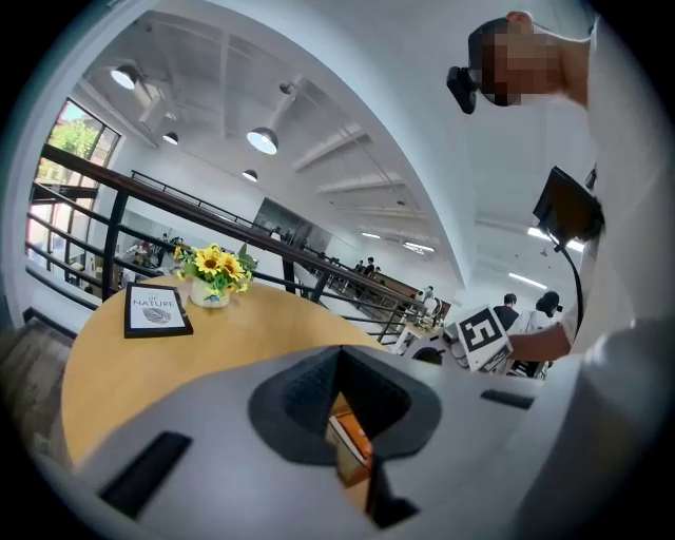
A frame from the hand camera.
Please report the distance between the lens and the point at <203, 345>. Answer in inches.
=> Estimated at 10.5 inches.
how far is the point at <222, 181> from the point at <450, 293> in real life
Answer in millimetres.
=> About 8401 millimetres.
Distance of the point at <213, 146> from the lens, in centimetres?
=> Approximately 338.0 centimetres.
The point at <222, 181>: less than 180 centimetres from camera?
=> nope
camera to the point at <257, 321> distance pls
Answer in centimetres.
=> 47.0 centimetres, roughly.
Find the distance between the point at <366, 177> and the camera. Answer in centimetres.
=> Close to 400.6 centimetres.
